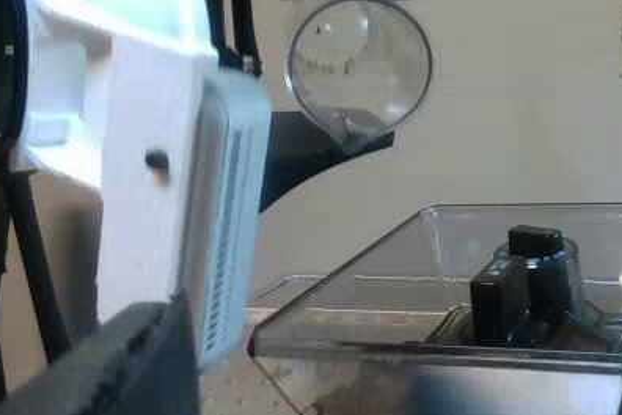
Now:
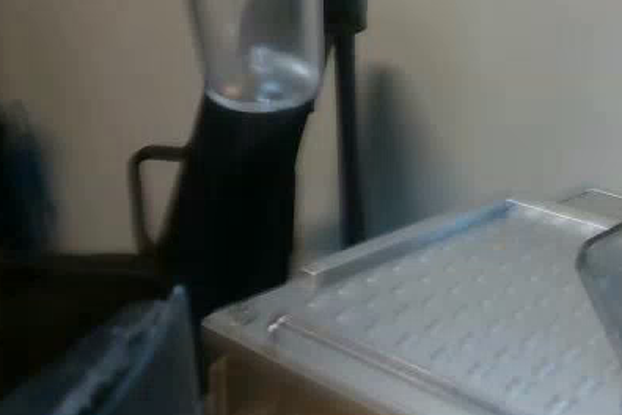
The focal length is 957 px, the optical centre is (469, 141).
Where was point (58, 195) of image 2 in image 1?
out of view
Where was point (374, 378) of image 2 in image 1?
out of view
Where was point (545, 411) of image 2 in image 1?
out of view
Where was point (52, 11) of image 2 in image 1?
out of view
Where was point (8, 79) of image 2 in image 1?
out of view
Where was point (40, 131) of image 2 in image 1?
out of view
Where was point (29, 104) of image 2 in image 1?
out of view
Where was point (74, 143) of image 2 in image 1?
out of view
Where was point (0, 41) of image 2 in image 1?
out of view
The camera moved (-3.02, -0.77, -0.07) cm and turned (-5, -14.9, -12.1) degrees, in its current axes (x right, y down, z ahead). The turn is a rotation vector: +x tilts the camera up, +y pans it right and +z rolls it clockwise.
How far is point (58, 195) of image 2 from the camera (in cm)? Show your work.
In image 1: out of view, so can't triangulate
Depth by eye ≈ 132.4 cm
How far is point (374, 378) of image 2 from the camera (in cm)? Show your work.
In image 1: out of view, so can't triangulate
Depth by eye ≈ 34.7 cm
